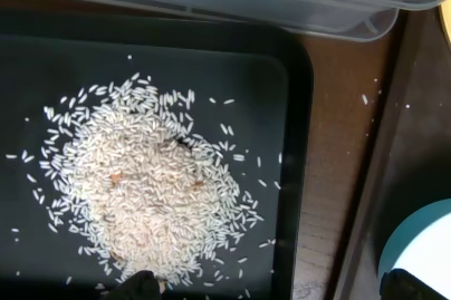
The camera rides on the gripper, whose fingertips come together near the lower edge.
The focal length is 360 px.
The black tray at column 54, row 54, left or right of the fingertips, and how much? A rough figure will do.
left by 13 cm

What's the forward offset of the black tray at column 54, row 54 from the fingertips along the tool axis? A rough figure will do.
15 cm

